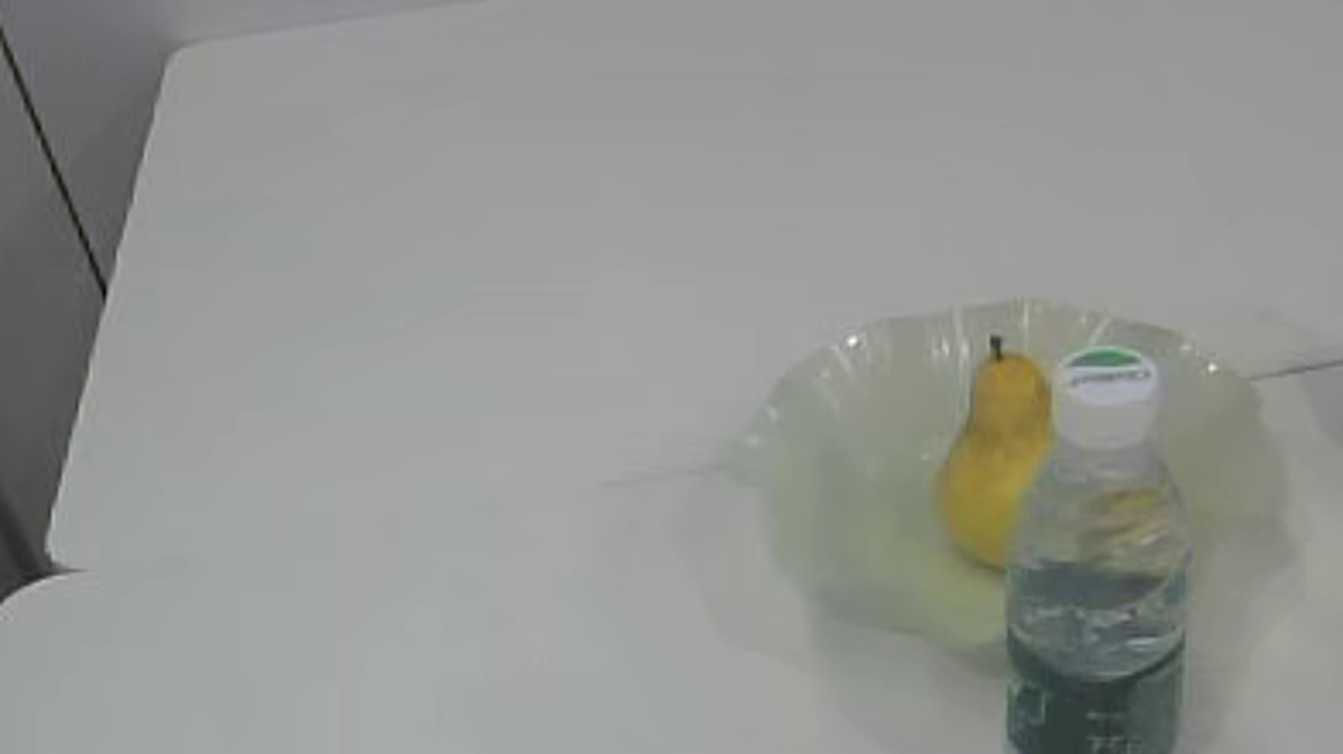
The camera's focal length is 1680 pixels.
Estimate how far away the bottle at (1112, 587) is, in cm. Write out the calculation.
True size ≈ 5.6 cm
Endpoints: (1008, 587), (1187, 587)
Size in the image = 1187 − 1008 = 179 px
Distance = focal length × true size / size in the image = 1680 × 5.6 / 179 = 52.6 cm
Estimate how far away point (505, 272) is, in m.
0.95
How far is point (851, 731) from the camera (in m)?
0.65
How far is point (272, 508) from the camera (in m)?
0.81
